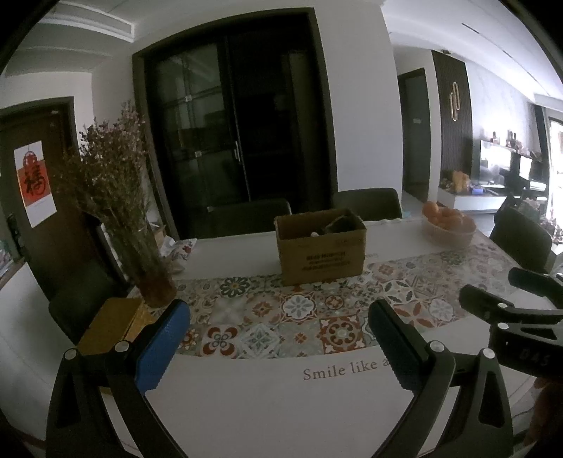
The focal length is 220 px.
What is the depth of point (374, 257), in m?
0.67
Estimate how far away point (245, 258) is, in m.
0.77
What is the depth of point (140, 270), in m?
0.52
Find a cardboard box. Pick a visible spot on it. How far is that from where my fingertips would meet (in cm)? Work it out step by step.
Where the fingertips would meet: at (278, 296), depth ≈ 13.1 cm
Cardboard box: at (327, 256), depth ≈ 56.0 cm
Ahead = object depth - fingertip depth = 56.0 - 13.1 = 42.9 cm
Right of the fingertips ≈ 12.7 cm
Down from the fingertips ≈ 1.0 cm
Straight-line distance = √(ahead² + right² + down²) = √(42.9² + 12.7² + 1.0²) = 44.8 cm
